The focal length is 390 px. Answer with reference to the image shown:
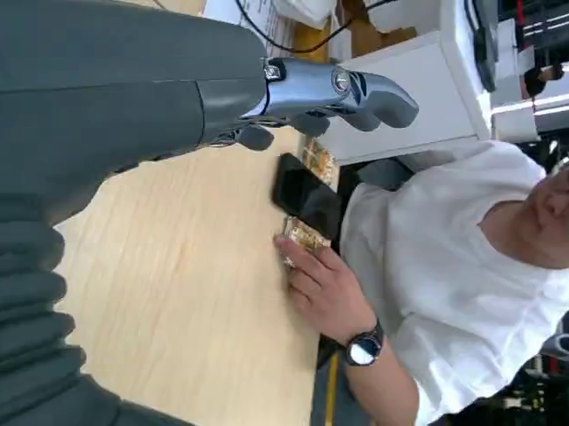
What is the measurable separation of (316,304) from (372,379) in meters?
0.14

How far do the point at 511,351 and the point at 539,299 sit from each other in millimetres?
93

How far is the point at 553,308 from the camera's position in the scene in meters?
0.59

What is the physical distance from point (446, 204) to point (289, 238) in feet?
1.13

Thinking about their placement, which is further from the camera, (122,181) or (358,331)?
(358,331)

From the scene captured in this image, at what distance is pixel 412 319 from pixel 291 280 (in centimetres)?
25.6

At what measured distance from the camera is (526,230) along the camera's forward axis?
1.857ft

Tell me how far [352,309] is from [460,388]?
237mm

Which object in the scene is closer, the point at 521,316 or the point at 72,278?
the point at 72,278

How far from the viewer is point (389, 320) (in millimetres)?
691

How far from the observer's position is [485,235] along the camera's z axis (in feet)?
2.05

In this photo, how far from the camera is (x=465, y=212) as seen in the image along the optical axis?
0.66m

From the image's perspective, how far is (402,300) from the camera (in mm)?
651

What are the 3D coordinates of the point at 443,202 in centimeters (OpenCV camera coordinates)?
(29.3, -1.9, 69.1)

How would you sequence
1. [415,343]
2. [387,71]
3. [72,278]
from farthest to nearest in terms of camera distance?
[415,343], [387,71], [72,278]

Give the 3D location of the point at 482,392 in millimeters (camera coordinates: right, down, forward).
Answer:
(302, 275, 561)

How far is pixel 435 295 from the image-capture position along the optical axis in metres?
0.63

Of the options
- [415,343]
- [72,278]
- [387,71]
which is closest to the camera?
[72,278]

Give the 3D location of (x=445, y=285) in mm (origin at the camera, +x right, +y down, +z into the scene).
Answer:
(271, 122, 627)

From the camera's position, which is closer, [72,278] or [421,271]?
[72,278]

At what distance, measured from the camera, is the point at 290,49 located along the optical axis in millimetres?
533

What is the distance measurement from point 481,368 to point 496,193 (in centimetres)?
30.5

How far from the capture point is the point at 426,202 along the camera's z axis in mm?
703
